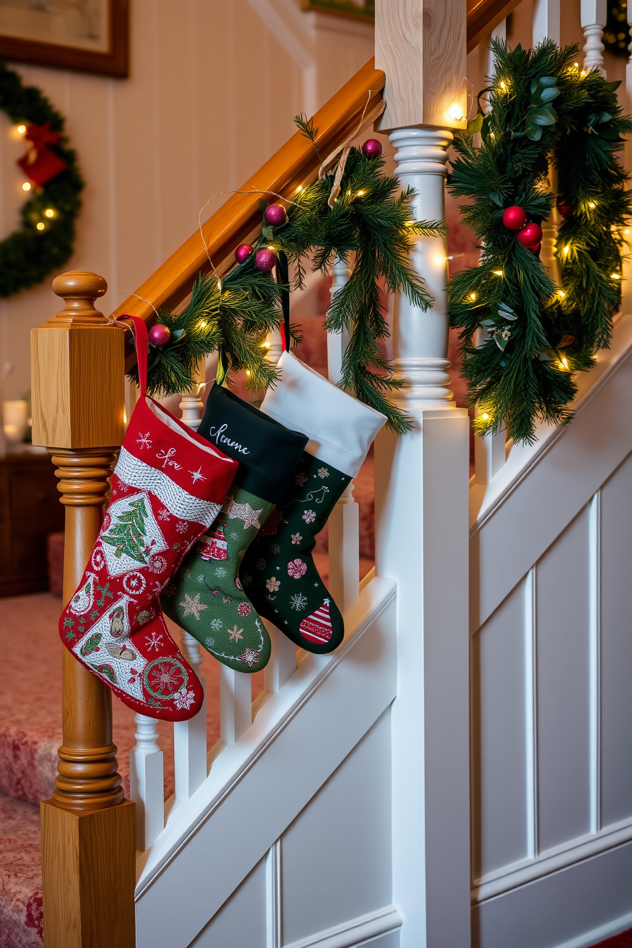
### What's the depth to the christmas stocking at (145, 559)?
Relative to the camera, the christmas stocking at (145, 559) sits at a depth of 177.6 cm.

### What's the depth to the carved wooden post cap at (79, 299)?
Relative to the camera, the carved wooden post cap at (79, 299) sits at a depth of 184.9 cm.

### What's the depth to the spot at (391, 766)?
Relative to the camera, the spot at (391, 766) sits at a depth of 210.4 cm.

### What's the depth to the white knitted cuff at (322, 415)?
Relative to the camera, the white knitted cuff at (322, 415) sits at a depth of 190.4 cm.

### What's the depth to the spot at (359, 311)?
Relative to the camera, the spot at (359, 311) sits at a depth of 197.5 cm.

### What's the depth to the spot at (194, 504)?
Relative to the camera, the spot at (194, 504) sits at a depth of 177.4 cm.

